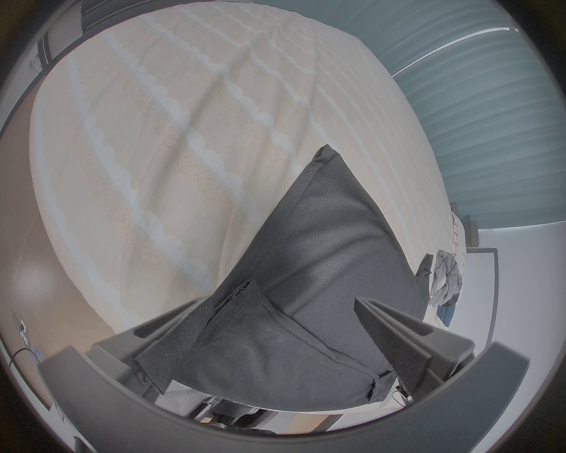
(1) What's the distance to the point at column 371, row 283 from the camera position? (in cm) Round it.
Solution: That's 20 centimeters.
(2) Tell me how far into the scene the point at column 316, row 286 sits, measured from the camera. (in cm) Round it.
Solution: Maybe 15 centimeters.
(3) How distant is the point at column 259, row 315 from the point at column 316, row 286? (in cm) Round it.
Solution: Straight line: 6 centimeters.
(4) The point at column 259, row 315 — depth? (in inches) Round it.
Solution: About 5 inches from the camera.
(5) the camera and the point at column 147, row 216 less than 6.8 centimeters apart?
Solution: no
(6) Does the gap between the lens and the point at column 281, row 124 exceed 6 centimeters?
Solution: yes
